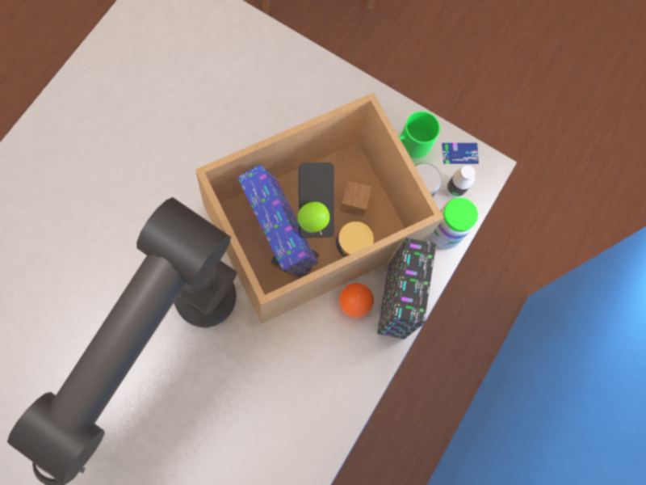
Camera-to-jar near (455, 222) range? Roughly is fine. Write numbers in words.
one hundred fifty-seven centimetres
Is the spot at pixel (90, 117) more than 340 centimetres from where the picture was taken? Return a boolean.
false
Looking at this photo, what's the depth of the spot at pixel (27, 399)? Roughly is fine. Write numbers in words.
one hundred fifty-five centimetres
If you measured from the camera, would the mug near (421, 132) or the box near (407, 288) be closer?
the box
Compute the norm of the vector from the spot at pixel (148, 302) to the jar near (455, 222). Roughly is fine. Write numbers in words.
sixty-nine centimetres
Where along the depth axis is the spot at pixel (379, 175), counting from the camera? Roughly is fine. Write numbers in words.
one hundred seventy-two centimetres
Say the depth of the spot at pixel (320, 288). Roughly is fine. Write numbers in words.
one hundred fifty-eight centimetres
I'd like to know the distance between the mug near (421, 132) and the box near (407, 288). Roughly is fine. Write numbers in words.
forty-eight centimetres
